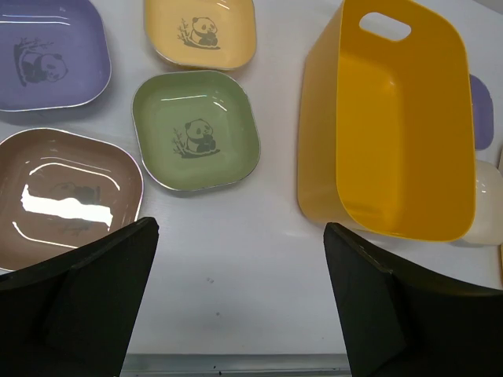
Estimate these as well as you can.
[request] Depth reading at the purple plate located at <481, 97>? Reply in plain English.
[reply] About 22.4 inches from the camera.
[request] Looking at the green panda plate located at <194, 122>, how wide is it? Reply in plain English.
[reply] Somewhere near 5.6 inches.
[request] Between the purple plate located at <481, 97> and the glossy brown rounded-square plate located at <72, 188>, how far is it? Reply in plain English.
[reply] roughly 27.1 inches
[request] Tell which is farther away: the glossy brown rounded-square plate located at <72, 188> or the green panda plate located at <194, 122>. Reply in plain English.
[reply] The green panda plate, I'd say.
